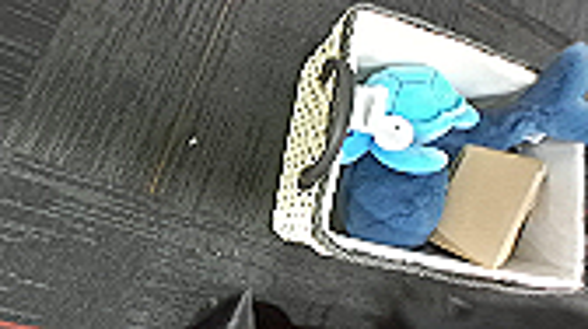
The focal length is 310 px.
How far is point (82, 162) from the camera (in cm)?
41.6
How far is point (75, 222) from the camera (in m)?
0.41
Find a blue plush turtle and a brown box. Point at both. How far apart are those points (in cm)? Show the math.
Blue plush turtle: pixel (404, 113), depth ≈ 39.9 cm
Brown box: pixel (484, 204), depth ≈ 38.0 cm
Difference in the image plane ≈ 14.6 cm
Depth difference = 39.9 - 38.0 = 1.9 cm
Distance = sqrt(difference in the image plane^2 + depth difference^2) = sqrt(14.6^2 + 1.9^2) = 14.7 cm
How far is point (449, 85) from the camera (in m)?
0.42
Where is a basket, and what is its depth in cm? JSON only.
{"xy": [302, 141], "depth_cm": 43.0}
